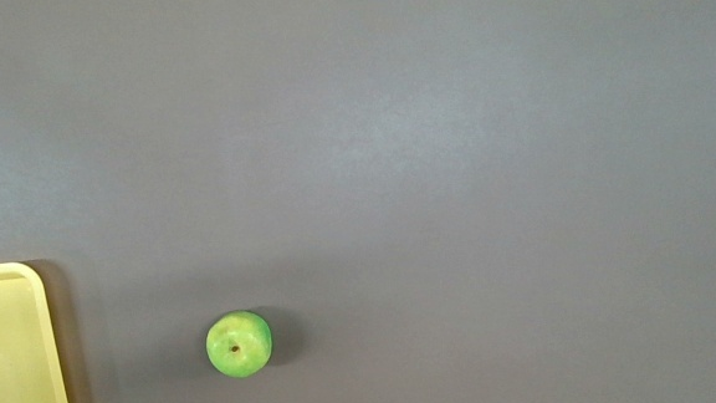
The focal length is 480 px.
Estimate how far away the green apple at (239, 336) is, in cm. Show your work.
Physical size ≈ 8.0 cm
Endpoints: (239, 311), (239, 377)
Size in pixels = 377 - 311 = 66 px
Distance = focal length · physical size / size in pixels = 480 · 8.0 / 66 = 58.2 cm
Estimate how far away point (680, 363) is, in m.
0.641
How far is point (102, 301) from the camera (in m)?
0.642
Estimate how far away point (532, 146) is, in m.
0.600
